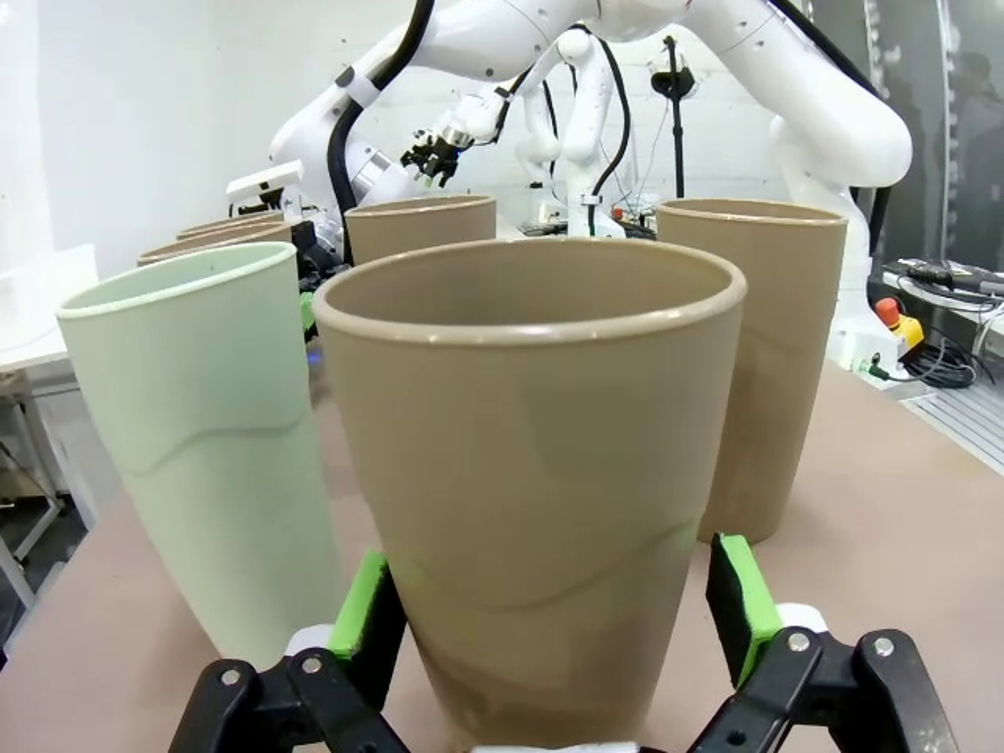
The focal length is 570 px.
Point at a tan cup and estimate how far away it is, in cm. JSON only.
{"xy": [534, 472], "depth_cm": 7.7}
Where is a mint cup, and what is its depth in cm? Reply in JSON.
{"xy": [196, 441], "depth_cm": 15.1}
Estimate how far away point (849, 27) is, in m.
2.92
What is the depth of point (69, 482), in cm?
158.2
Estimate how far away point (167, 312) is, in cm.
13.2
